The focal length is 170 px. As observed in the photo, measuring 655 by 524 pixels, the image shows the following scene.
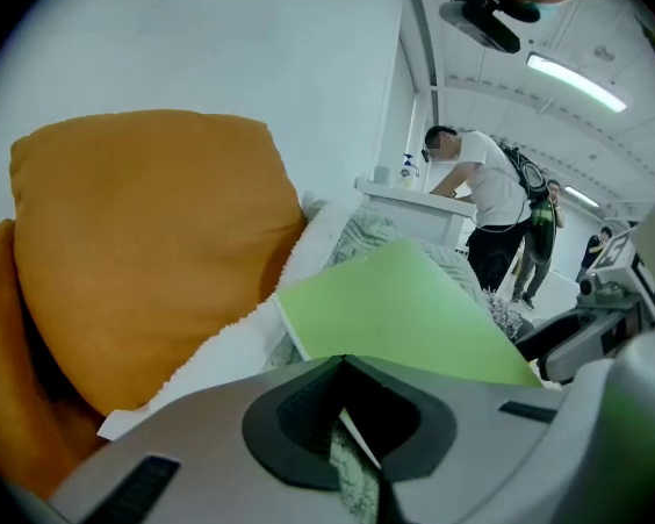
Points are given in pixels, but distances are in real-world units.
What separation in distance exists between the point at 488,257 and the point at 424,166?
127.85 inches

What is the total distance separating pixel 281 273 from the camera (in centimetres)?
21.1

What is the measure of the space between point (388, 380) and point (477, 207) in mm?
1269

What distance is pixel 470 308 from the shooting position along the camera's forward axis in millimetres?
129

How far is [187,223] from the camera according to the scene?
0.461 feet

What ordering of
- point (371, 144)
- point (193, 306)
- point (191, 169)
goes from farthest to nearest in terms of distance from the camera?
point (371, 144), point (191, 169), point (193, 306)

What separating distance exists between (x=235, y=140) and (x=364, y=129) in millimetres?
692

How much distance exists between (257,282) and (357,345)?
124mm

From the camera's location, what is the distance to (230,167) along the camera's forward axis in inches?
7.77

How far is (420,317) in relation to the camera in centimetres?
12.7

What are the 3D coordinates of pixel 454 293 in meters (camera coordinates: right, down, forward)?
(0.117, 0.028, 0.137)

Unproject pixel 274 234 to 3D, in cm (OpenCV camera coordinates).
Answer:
(-6.7, -3.6, 21.9)

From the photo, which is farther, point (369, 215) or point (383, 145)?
point (383, 145)

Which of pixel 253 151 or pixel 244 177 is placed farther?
pixel 253 151

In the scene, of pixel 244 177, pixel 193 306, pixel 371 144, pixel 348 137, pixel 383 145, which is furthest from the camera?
pixel 383 145

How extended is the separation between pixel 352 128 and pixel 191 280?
75.6cm

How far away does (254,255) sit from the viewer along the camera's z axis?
7.40 inches

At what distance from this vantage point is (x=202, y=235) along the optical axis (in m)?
0.149

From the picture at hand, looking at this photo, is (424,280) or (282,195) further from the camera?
(282,195)

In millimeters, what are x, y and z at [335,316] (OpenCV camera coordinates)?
(5, 41, 127)

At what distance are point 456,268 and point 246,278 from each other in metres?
0.285

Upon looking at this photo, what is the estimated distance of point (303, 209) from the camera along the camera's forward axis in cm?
30.6

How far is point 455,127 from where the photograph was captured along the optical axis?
8.860 feet
